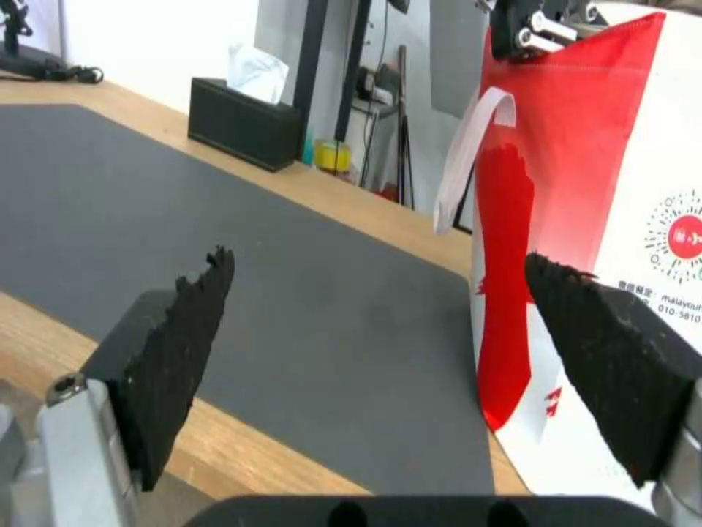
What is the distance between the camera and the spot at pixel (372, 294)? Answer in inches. 19.1 inches
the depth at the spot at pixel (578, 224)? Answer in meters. 0.263 meters
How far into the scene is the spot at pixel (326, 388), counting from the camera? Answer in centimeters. 33.6 centimeters
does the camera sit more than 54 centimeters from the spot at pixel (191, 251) no
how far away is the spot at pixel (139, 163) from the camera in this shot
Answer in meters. 0.559 meters
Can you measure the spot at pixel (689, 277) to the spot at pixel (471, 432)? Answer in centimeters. 19.6 centimeters
